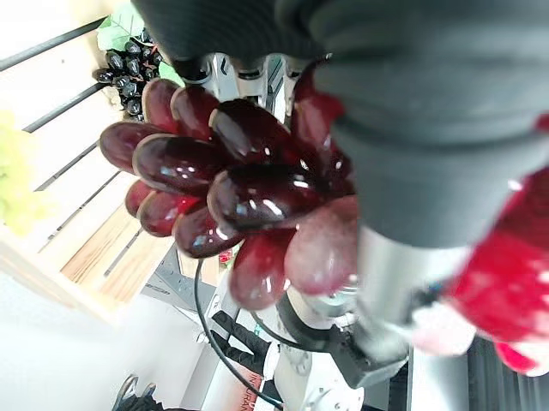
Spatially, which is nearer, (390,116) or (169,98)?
(390,116)

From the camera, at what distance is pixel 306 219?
95 millimetres

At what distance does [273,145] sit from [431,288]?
68mm

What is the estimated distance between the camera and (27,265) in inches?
8.50

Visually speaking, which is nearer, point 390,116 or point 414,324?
point 390,116

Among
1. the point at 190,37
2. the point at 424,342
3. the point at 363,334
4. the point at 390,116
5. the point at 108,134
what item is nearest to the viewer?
the point at 390,116

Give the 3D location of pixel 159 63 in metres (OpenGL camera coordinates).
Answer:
(-0.168, 0.218, -0.370)

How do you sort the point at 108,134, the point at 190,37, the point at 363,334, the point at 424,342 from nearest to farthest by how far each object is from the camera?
the point at 190,37 < the point at 424,342 < the point at 108,134 < the point at 363,334

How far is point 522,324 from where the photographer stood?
0.072 metres

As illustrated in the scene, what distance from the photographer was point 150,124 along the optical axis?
0.122m

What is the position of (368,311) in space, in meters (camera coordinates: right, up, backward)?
(0.028, -0.029, -0.087)

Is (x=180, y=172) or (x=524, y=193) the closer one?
(x=524, y=193)

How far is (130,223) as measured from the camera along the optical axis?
0.432 m

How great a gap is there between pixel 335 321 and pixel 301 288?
8.2 cm

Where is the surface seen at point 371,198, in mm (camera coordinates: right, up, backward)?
(20, 5, -61)

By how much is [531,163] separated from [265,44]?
6.3 centimetres

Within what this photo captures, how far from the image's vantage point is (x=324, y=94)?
0.074 meters

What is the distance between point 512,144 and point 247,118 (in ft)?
0.249

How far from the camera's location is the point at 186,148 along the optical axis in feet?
0.319

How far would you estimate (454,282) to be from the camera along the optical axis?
0.251 ft

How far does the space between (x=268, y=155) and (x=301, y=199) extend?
0.066 ft

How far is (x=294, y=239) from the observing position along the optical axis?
0.098m
